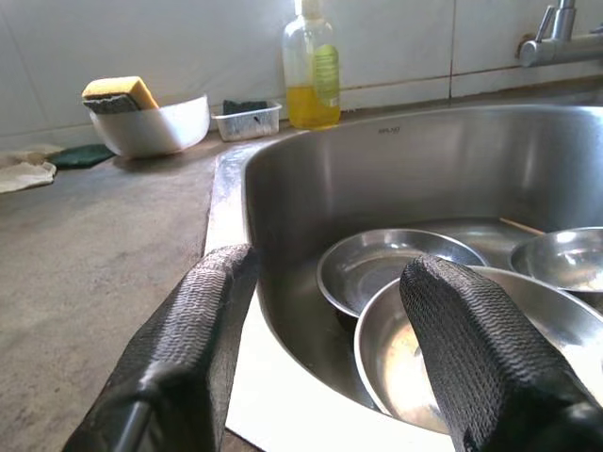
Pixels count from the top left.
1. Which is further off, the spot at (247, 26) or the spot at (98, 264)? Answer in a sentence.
The spot at (247, 26) is further.
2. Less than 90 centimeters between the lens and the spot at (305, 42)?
Yes.
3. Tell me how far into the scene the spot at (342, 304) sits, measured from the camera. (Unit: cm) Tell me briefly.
Looks like 38.0 centimeters.
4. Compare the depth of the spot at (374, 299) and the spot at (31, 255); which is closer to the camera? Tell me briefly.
The spot at (31, 255), it seems.
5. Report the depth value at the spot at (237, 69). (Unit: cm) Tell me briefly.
51.3 centimeters from the camera.
